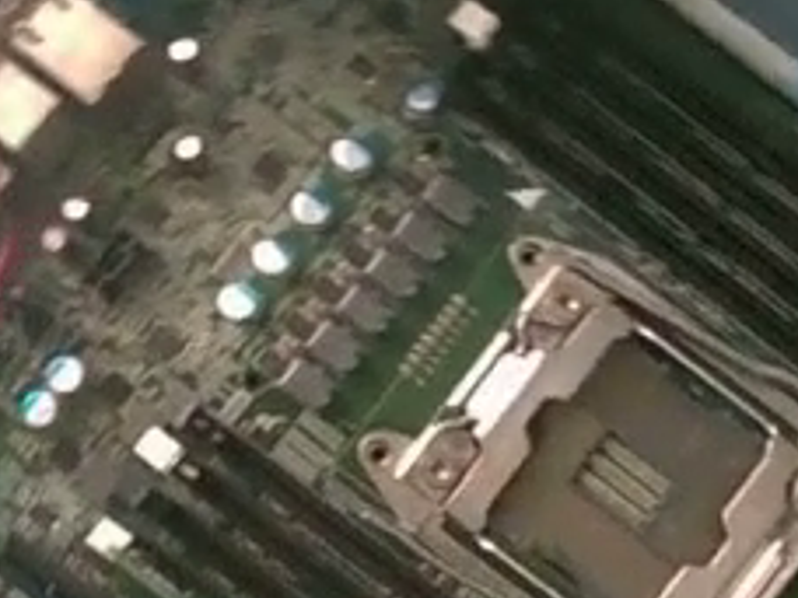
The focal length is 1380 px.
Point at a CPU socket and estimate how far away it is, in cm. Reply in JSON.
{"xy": [617, 470], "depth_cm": 31.0}
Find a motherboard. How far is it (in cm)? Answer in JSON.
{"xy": [488, 473], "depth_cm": 30.3}
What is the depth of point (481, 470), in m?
0.303
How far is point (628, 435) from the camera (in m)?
0.308
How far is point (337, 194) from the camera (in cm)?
31.3
